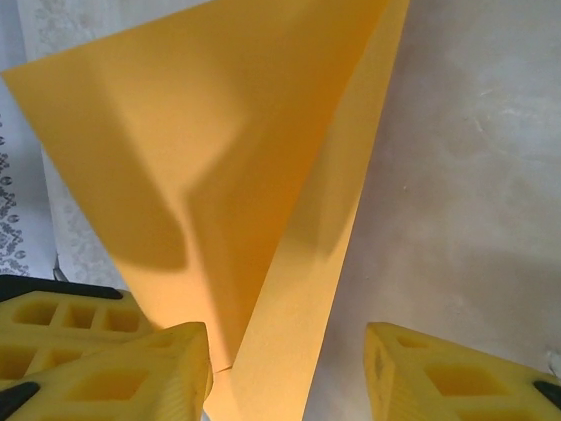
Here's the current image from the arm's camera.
Query: how far forward must the claw go to be level with the paper at (x=236, y=174)
Measure in cm.
Result: 1.8 cm
Query: Is the paper at (x=236, y=174) on the gripper's right or left side?
A: left
B: right
Result: A: left
